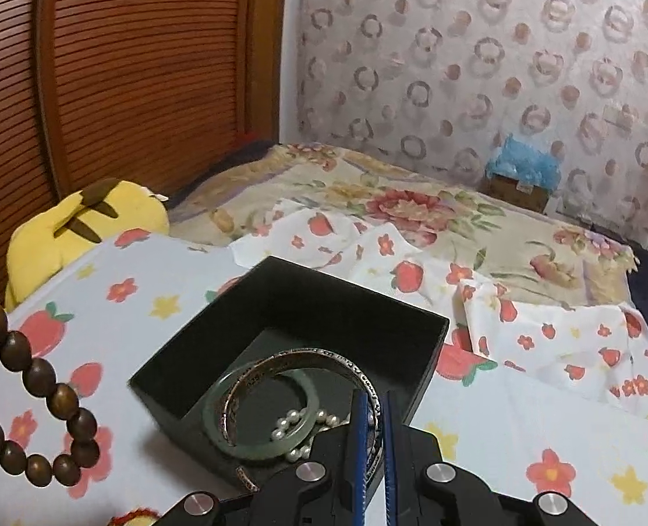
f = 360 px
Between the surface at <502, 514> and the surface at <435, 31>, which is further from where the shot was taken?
the surface at <435, 31>

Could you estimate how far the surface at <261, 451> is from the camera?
16.6 centimetres

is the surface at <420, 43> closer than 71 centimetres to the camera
no

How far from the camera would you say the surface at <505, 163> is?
165.0 centimetres

